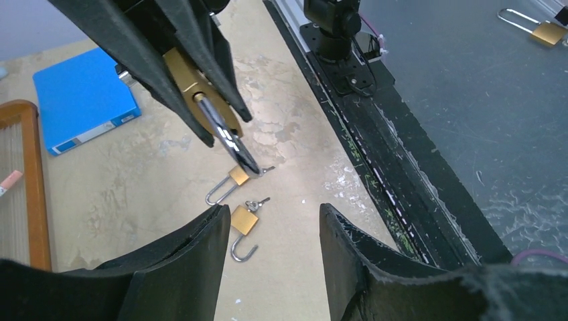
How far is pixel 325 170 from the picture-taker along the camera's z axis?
18.23 inches

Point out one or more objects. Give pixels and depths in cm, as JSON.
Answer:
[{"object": "held padlock", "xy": [190, 83], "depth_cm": 14.0}]

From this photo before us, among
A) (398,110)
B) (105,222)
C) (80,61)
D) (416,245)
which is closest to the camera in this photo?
(416,245)

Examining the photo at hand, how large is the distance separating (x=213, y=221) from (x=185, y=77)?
75mm

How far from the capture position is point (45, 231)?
0.417 m

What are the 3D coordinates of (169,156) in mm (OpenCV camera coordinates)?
(-200, -12, 484)

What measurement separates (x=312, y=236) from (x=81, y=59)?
1.933ft

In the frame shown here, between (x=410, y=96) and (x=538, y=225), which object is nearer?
(x=538, y=225)

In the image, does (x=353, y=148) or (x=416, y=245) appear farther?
(x=353, y=148)

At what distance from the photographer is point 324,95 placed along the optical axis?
20.91 inches

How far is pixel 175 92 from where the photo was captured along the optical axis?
0.493ft

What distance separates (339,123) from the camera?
50.3 cm

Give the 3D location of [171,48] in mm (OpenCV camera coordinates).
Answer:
(-65, -63, 158)

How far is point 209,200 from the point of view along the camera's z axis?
446 millimetres

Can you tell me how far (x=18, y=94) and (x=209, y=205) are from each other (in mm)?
473

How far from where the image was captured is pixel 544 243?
0.392m

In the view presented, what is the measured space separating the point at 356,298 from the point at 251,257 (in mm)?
357

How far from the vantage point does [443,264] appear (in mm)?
388
